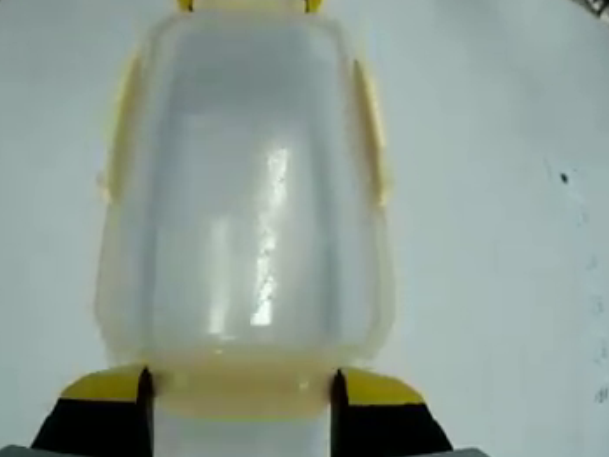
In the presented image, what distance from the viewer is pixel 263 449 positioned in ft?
0.56

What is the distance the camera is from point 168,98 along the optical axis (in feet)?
0.69

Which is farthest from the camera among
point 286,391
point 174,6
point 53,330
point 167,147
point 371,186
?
point 174,6

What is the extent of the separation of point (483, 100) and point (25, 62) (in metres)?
0.40

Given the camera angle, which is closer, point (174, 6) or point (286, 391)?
point (286, 391)

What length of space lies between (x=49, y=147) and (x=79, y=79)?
0.06 meters

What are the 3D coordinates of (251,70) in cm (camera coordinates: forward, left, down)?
(23.2, 3.3, -10.6)

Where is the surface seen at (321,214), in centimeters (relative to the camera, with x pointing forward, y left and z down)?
(20.9, -0.9, -0.8)

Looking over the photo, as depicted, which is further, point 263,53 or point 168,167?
point 263,53

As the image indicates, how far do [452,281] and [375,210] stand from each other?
0.07 m

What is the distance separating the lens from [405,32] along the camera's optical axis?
1.023 ft

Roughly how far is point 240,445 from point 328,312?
85mm

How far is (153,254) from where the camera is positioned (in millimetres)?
181

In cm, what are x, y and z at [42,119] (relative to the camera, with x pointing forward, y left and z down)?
(20.4, 18.0, -7.6)

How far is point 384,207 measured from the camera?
0.764 feet

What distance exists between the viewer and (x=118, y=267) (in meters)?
0.18

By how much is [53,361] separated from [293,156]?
0.598 ft

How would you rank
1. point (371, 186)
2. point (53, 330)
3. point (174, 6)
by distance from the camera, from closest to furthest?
1. point (53, 330)
2. point (371, 186)
3. point (174, 6)

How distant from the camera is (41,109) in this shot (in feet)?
0.68

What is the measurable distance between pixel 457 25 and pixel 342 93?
221 mm

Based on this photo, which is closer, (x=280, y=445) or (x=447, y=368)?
(x=280, y=445)

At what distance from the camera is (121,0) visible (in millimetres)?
258

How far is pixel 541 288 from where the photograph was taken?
0.811 ft
